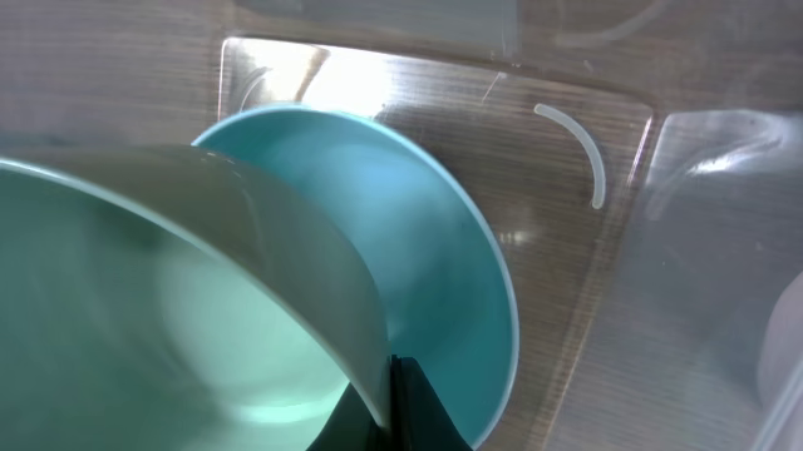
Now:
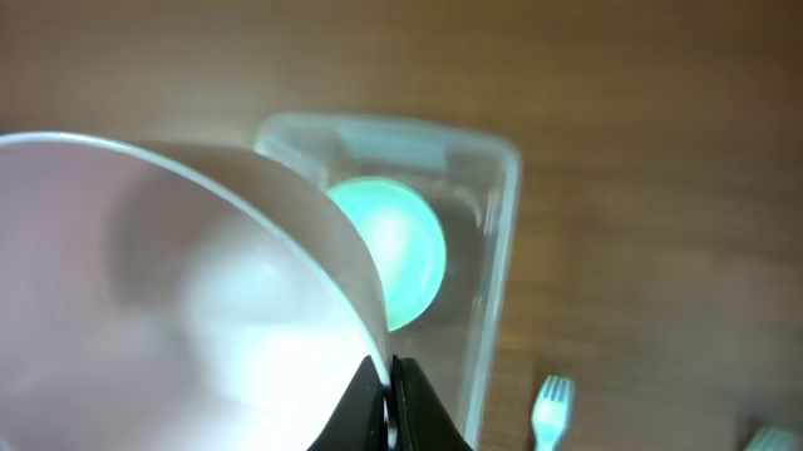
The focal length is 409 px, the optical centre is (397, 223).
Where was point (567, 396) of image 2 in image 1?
out of view
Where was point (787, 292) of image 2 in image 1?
out of view
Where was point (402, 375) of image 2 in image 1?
on the gripper
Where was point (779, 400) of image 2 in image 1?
out of view
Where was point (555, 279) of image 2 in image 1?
out of view
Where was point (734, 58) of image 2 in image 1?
out of view
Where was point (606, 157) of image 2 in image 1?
out of view
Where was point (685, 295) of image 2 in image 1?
out of view
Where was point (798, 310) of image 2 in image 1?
out of view
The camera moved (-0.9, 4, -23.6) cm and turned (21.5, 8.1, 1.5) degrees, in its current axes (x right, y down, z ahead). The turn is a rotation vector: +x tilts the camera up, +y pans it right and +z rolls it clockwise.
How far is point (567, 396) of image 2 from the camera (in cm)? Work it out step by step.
Same point in image 1: out of view, so can't triangulate
Estimated depth ≈ 33.7 cm
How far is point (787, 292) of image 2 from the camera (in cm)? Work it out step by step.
Same point in image 1: out of view, so can't triangulate
Estimated depth ≈ 31.8 cm
